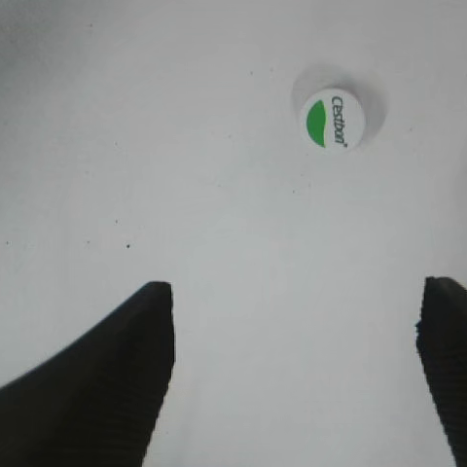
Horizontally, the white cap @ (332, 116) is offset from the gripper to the right.
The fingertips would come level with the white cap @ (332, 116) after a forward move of 10.5 centimetres.
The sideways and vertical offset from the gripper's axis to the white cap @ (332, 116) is 1.7 centimetres to the right and 2.7 centimetres up.
